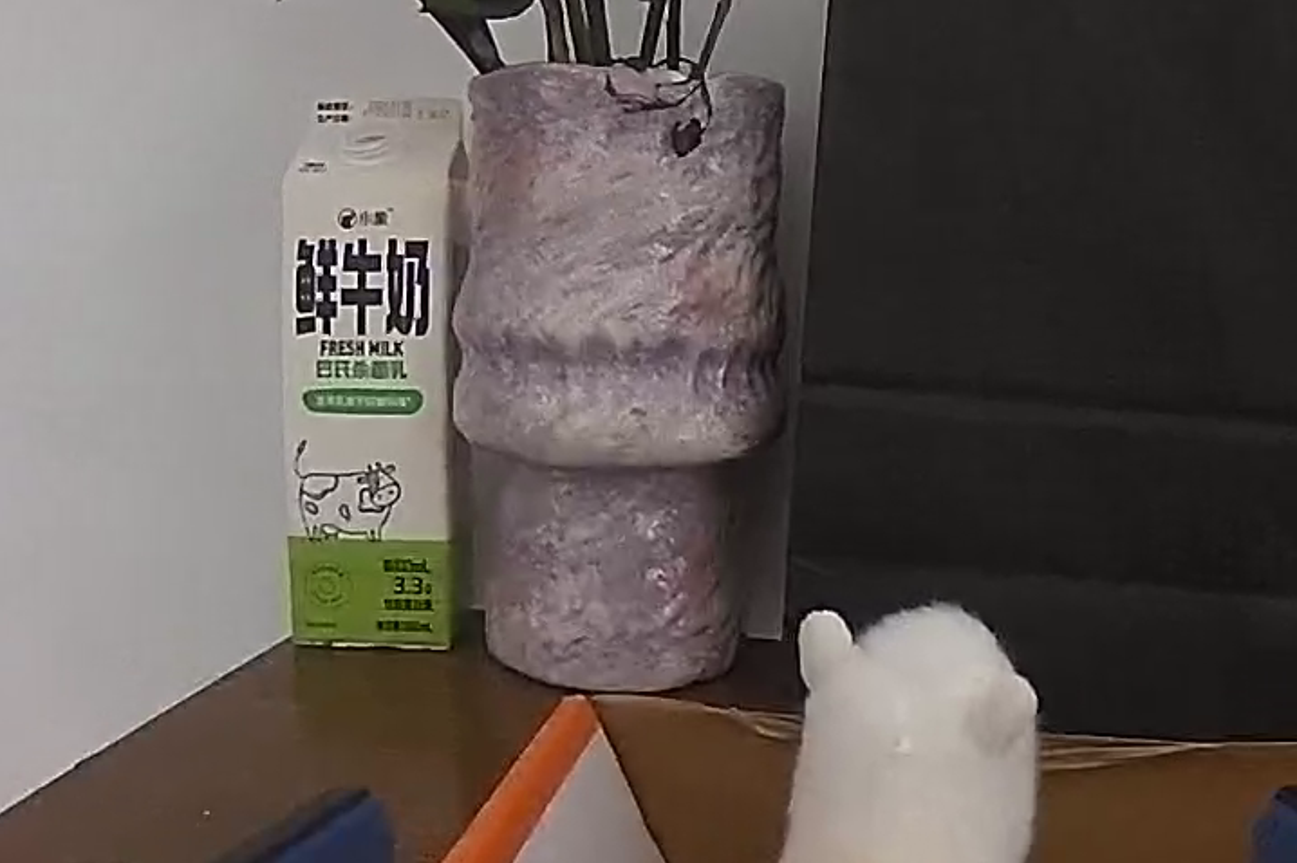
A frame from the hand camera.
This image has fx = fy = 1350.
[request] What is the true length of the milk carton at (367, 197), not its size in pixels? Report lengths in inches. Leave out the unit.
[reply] 9
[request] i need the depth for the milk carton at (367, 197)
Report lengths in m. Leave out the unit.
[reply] 0.52
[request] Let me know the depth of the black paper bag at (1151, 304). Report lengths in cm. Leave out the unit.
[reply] 46
